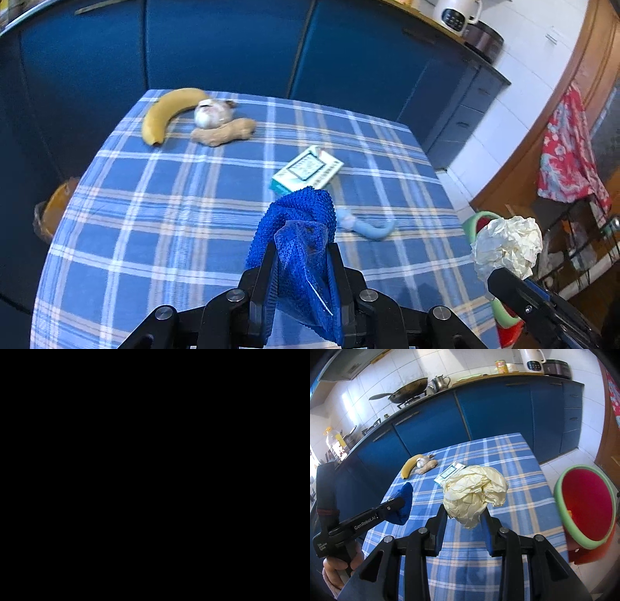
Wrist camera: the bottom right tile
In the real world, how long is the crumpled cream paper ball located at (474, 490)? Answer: 59 mm
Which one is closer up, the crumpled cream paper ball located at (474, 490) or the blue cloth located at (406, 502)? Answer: the crumpled cream paper ball
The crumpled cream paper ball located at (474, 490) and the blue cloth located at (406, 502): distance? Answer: 152 mm
